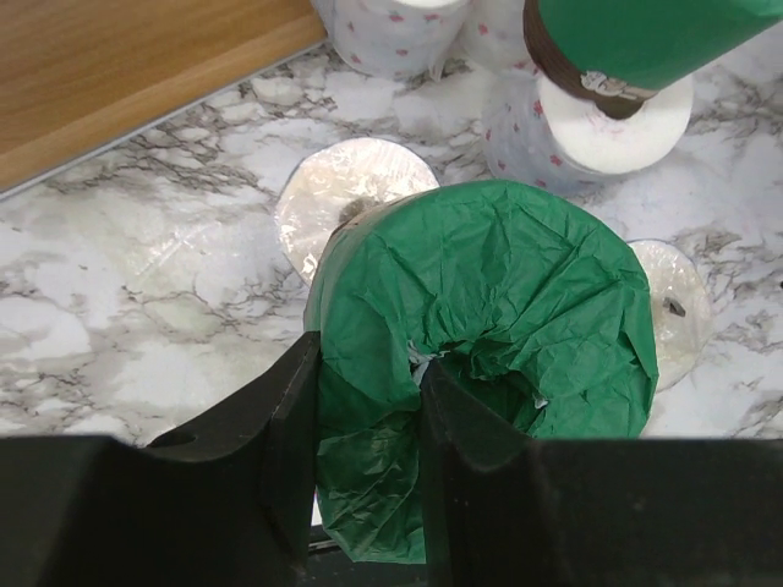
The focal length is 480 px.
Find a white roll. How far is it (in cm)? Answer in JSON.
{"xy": [355, 176], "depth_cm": 29.8}
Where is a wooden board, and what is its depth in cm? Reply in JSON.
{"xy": [91, 67], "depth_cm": 35.2}
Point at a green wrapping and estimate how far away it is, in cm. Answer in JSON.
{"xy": [493, 275], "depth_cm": 12.6}
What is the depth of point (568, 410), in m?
0.135
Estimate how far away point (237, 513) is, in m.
0.063
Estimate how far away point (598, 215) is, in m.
0.438
